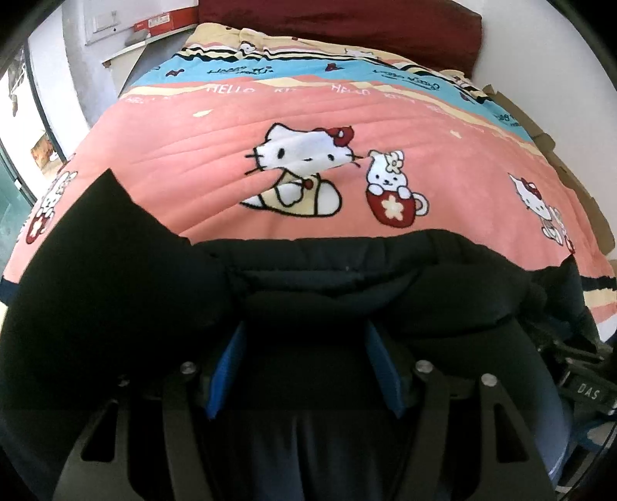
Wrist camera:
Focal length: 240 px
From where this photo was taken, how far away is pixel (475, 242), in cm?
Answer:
I'd estimate 25.8 cm.
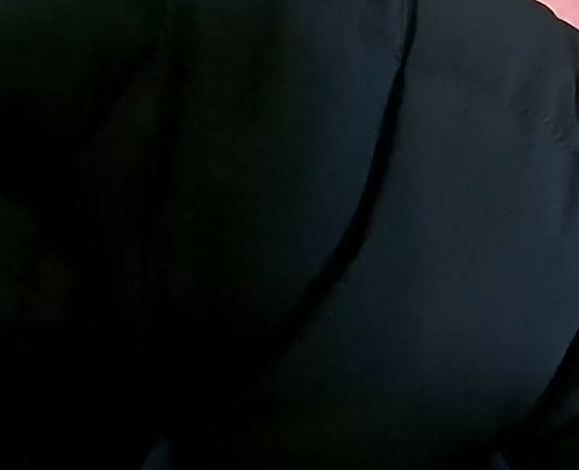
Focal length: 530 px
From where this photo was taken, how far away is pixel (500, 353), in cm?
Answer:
I'd estimate 8.8 cm.
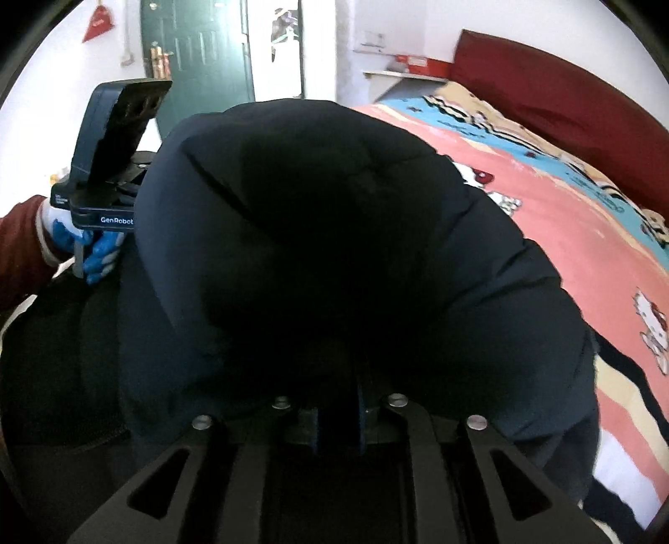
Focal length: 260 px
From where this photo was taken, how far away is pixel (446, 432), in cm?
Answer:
I'd estimate 6.4 cm.
